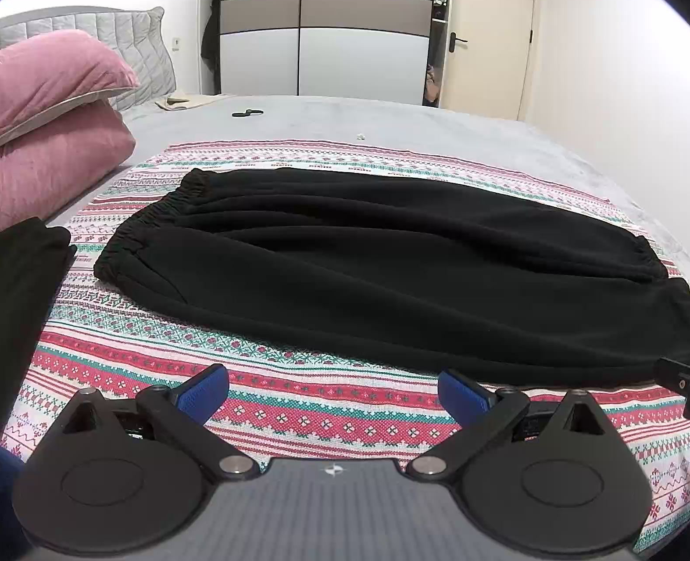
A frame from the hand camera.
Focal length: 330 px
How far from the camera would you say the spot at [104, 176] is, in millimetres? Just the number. 538
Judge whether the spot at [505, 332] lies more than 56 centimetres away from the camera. no
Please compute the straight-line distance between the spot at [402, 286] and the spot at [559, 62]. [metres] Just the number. 2.590
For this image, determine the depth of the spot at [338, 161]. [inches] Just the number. 23.1
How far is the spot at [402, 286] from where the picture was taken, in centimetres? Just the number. 28.0
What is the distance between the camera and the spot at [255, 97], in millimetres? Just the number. 1324
